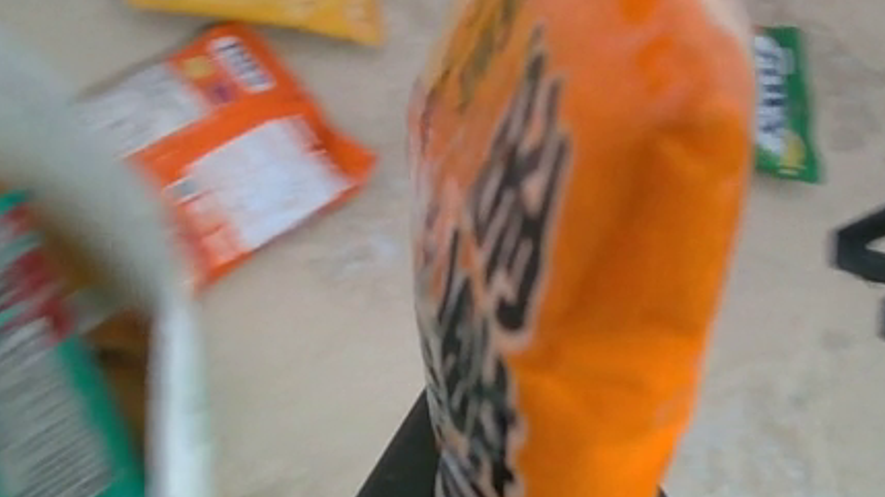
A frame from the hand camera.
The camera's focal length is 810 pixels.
> If the small green packet at (784, 141) and the orange snack packet at (221, 126) are sorted by x with reverse=False, which ends up last, the orange snack packet at (221, 126) or the small green packet at (784, 141)?
the small green packet
> Would denying that the small green packet at (784, 141) is to the left of the orange snack packet at (221, 126) be a mistake?
no
